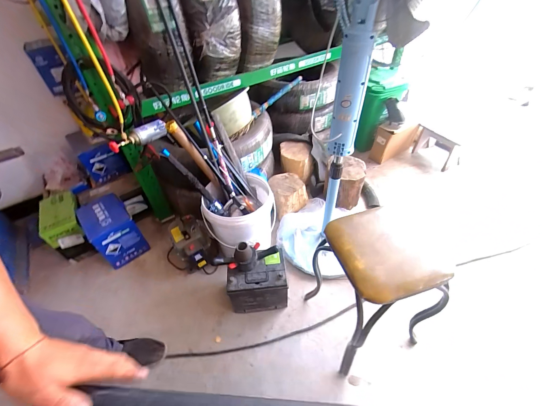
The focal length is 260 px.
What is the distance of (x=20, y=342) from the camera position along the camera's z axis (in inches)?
12.92

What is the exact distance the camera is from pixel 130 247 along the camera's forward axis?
1.23 meters

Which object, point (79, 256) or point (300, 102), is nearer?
point (79, 256)

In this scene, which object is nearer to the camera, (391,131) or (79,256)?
(79,256)

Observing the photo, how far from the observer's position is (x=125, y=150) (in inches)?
45.04

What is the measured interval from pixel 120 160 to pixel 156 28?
71.0cm

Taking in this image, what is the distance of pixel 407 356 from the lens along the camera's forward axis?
3.054 feet

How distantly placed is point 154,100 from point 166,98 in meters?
0.06

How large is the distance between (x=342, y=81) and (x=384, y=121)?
1.02 m

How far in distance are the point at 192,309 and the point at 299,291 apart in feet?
1.53

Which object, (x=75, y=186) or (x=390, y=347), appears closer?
(x=390, y=347)

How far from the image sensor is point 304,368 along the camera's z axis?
921mm

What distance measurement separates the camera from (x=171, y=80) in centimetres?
106.2

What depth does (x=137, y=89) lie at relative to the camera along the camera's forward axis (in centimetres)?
105.8

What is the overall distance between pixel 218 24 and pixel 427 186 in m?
1.51

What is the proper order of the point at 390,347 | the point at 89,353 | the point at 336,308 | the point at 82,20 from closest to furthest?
the point at 89,353, the point at 82,20, the point at 390,347, the point at 336,308

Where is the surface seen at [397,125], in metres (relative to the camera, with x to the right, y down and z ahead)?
(0.799, -0.491, 1.622)

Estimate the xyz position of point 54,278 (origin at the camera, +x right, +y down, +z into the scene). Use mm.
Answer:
(-1010, 353, 1200)

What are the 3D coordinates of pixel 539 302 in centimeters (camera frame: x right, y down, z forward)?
(112.5, 41.6, 107.7)

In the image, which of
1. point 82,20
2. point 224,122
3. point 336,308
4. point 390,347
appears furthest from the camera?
point 224,122

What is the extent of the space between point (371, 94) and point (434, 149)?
2.259ft

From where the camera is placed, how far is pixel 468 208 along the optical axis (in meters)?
1.49

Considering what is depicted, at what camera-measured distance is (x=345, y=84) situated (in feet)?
2.63
